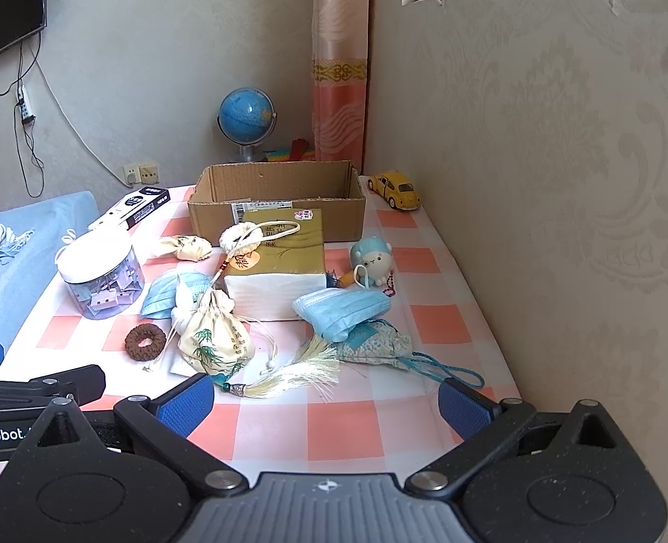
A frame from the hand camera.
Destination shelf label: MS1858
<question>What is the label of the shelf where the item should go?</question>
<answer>MS1858</answer>
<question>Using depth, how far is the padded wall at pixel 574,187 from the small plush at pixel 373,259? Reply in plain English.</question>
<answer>I'd say 220 millimeters.</answer>
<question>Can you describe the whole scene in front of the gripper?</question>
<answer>A table with a pink and white checked cloth stands against a patterned wall and holds an open cardboard box, a pack of tissues, drawstring pouches, blue face masks, a clear tub and a toy car. A globe and a pink curtain are behind it, and a blue-covered surface is to the left. Black gripper parts with blue pads are in the foreground.</answer>
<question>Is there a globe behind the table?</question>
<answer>Yes, there is.</answer>
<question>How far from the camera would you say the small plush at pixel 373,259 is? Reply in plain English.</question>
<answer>377 millimeters.</answer>
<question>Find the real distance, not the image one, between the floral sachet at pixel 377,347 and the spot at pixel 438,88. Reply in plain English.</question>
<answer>Straight line: 406 millimeters.</answer>
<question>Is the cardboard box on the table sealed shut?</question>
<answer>No, it is open.</answer>
